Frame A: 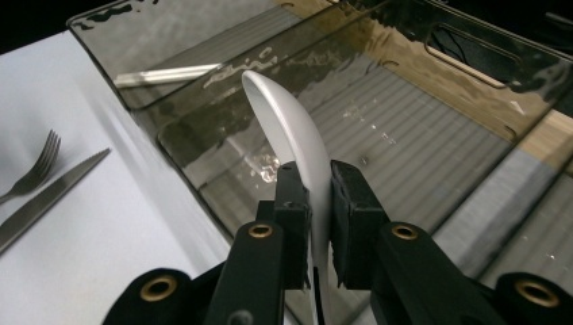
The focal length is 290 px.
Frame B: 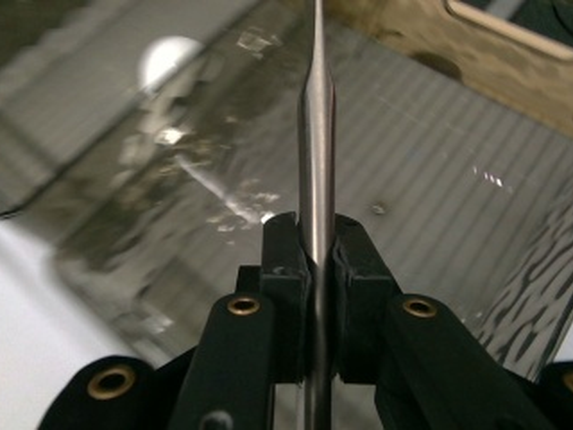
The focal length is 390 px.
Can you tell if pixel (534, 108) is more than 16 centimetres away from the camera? yes
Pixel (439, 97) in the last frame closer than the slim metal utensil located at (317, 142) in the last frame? no
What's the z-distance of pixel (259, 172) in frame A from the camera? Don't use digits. twenty-five centimetres
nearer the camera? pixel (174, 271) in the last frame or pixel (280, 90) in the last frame pixel (174, 271) in the last frame
